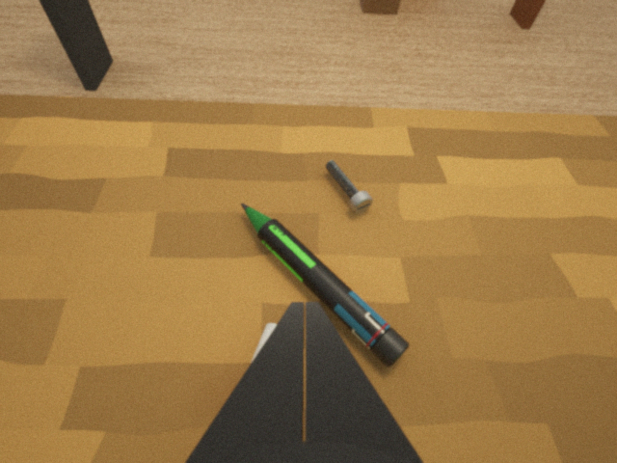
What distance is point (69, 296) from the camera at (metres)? 0.186
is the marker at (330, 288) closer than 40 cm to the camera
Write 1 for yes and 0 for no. 1
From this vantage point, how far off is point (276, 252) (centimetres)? 19.8
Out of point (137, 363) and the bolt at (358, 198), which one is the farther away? bolt at (358, 198)
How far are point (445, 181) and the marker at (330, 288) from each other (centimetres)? 13.3
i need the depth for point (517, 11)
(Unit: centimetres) 222.7
